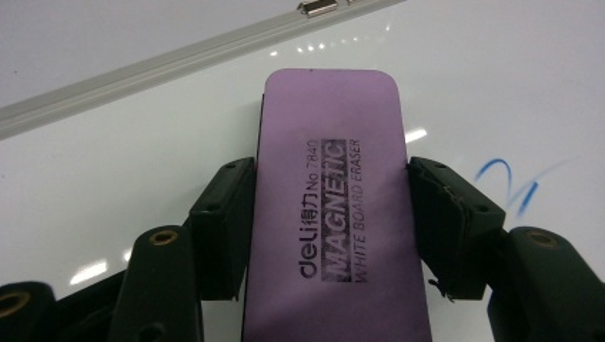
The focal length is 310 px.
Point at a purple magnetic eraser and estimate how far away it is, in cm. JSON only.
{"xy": [334, 289], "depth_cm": 7.5}
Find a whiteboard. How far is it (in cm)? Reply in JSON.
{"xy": [492, 63], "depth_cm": 15.5}
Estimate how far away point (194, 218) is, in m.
0.067
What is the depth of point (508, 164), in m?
0.131
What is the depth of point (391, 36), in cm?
16.2
